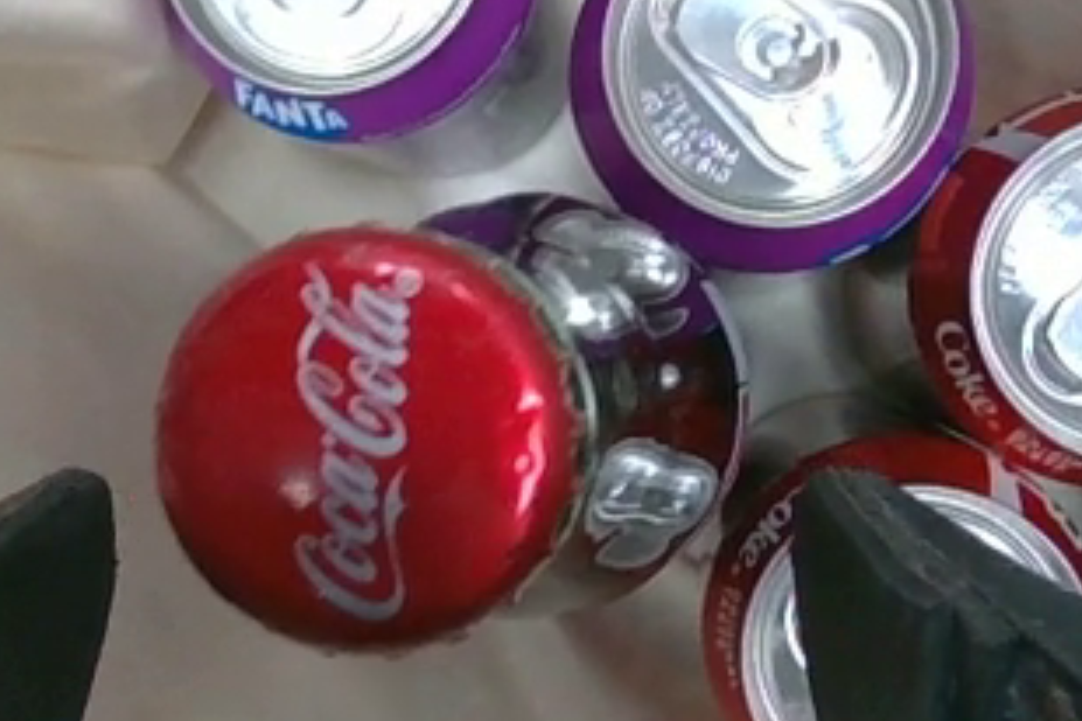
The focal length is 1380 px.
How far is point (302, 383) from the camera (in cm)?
8.4
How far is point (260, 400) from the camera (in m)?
0.085
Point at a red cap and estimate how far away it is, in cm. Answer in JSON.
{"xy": [369, 428], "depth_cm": 8.4}
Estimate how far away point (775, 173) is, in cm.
20.9
